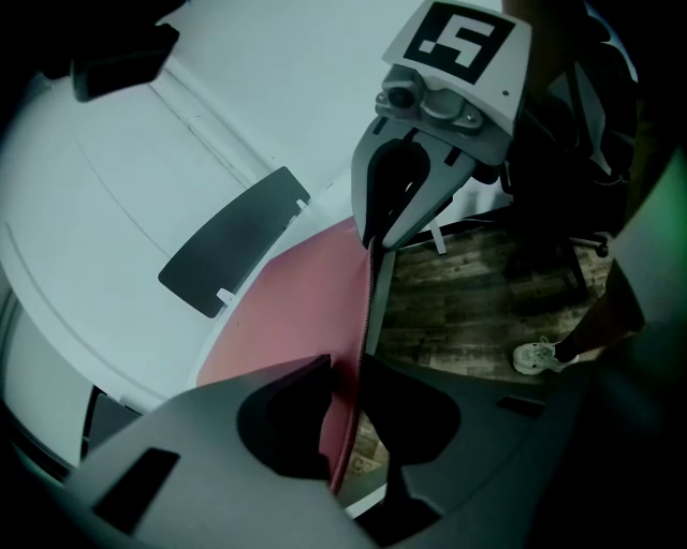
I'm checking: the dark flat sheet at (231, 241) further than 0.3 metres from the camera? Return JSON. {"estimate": true}
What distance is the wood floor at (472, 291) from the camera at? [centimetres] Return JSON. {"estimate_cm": 74}
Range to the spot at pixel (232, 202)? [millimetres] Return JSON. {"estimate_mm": 541}
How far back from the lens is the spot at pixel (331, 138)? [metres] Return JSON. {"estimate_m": 0.72}
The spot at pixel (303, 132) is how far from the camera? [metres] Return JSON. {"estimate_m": 0.70}
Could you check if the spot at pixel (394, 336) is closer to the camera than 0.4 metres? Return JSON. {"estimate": false}
